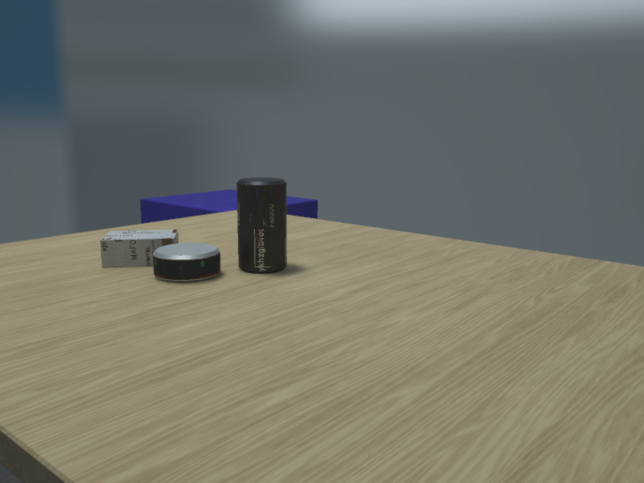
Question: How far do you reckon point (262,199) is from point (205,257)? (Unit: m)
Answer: 0.10

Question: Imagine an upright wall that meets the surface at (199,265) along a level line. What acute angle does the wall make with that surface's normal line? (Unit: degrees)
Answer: 90

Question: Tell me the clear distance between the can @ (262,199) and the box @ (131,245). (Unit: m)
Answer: 0.09

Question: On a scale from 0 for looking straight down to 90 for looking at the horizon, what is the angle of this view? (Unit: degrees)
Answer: 78

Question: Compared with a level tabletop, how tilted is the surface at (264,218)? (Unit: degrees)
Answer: 90

